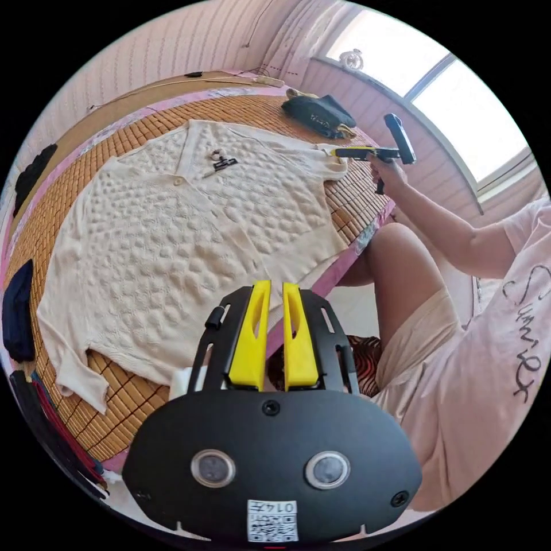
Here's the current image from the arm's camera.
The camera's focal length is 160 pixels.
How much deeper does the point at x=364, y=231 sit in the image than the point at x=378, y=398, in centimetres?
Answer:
Roughly 15.2 cm
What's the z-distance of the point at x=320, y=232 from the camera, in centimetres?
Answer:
Roughly 31.9 cm
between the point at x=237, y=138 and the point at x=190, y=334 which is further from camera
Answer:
The point at x=237, y=138
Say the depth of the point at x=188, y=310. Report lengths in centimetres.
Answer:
Roughly 21.5 cm
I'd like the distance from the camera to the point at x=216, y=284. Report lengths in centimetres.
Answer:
Roughly 23.3 cm
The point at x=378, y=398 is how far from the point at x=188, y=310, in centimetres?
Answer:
Roughly 39.8 cm
